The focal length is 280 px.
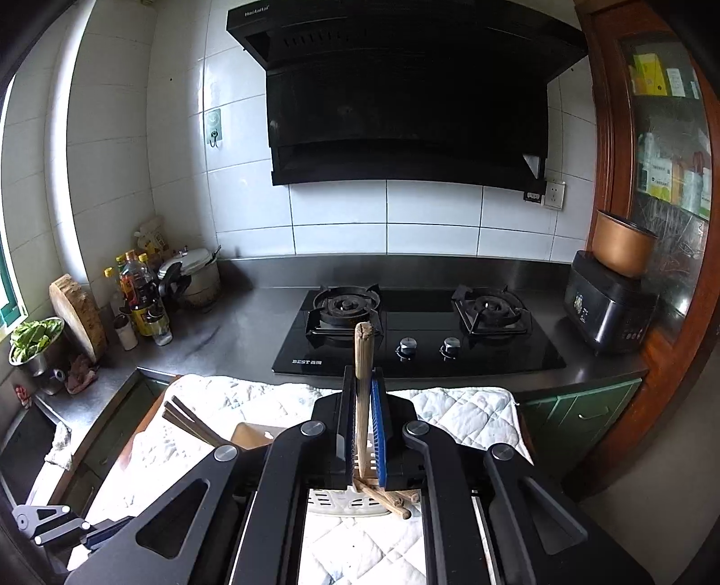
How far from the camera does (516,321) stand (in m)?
0.706

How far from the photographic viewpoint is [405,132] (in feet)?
2.226

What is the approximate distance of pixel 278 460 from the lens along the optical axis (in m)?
0.064

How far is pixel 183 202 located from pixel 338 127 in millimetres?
697

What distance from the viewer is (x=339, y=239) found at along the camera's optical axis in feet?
3.144

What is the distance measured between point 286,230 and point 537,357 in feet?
2.966

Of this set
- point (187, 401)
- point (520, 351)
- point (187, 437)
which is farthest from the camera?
point (520, 351)

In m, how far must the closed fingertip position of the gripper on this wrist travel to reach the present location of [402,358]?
0.543

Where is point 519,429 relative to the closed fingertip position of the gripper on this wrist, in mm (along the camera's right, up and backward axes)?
(295, -191, -284)

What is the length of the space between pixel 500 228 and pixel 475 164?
269 millimetres

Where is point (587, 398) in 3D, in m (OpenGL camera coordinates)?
(0.622, -0.251, -0.528)

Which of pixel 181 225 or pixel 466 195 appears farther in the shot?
pixel 181 225

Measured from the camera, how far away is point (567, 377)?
535mm

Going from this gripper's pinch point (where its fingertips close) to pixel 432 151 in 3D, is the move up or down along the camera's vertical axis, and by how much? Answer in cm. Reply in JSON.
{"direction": "up", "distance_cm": 50.2}

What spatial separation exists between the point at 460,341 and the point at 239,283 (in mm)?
839

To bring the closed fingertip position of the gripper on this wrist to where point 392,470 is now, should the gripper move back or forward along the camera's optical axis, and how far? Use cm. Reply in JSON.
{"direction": "back", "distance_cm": 6.1}

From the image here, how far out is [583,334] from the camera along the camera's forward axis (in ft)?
2.021

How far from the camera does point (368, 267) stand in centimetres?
97.3

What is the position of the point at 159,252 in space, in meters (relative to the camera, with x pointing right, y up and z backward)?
(-0.822, 0.222, -0.912)

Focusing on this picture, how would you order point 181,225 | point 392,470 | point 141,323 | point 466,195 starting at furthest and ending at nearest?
point 181,225 > point 466,195 > point 141,323 > point 392,470

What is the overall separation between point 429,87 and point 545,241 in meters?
0.699

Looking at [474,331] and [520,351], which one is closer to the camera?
[520,351]

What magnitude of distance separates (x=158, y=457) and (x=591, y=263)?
1153mm

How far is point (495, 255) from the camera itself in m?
0.927

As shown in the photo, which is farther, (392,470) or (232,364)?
(232,364)

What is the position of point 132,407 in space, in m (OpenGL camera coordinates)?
(-0.662, -0.297, -0.569)

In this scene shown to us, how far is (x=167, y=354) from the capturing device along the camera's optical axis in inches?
26.34
